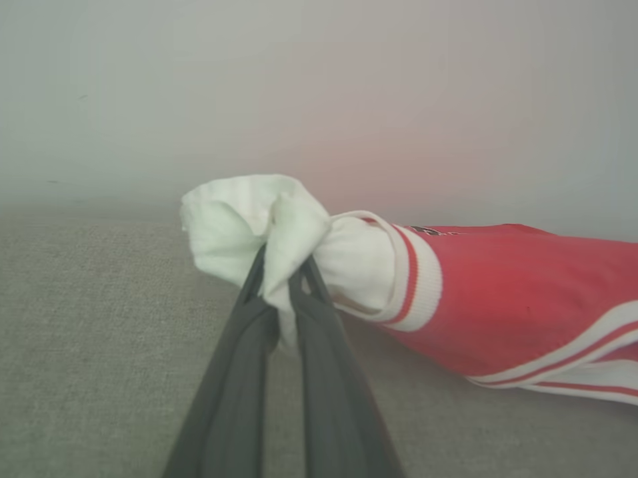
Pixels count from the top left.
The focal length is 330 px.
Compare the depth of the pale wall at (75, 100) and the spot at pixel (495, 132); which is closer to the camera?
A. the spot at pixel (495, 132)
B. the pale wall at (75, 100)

B. the pale wall at (75, 100)

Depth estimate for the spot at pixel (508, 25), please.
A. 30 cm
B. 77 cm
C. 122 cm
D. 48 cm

A. 30 cm

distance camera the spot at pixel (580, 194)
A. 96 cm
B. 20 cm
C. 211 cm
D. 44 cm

D. 44 cm

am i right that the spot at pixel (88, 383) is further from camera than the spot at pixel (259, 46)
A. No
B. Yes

A. No

